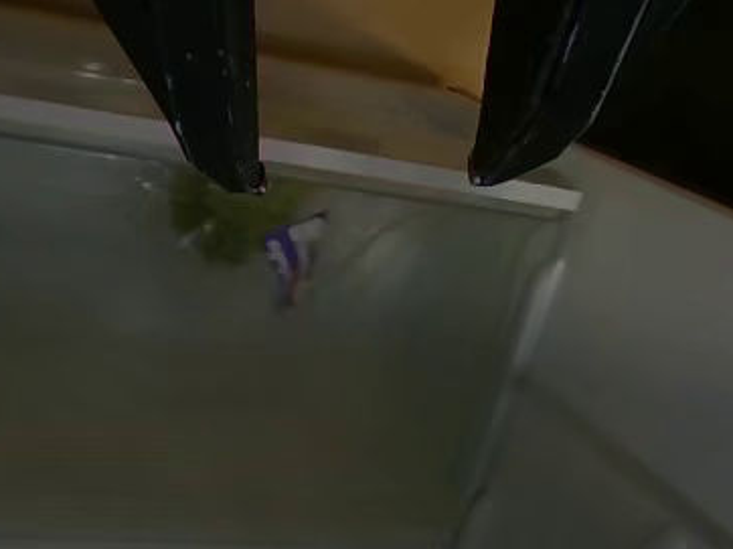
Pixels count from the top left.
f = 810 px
Let me know whether the spot at [333, 209] is farther from the camera than 0.2 meters.
Answer:
yes
From the camera, how far is the spot at [646, 422]?
Answer:
around 0.420 meters
Pick the nearer of the spot at [515, 292] and the spot at [533, 88].
Answer:
the spot at [533, 88]
Could you tell me how far apart the spot at [227, 211] and the spot at [533, 88] really are?
Answer:
around 0.426 meters
What is the distance between the camera and the spot at [596, 416]?
Answer:
around 0.458 meters
Does the spot at [227, 211] sit beyond the 0.2 meters mark from the camera?
Answer:
yes
Camera-to-spot at [495, 444] range?
Answer:
around 0.540 meters
How much is the distance from the spot at [515, 292] to the spot at [646, 422]?
Answer:
around 0.129 meters
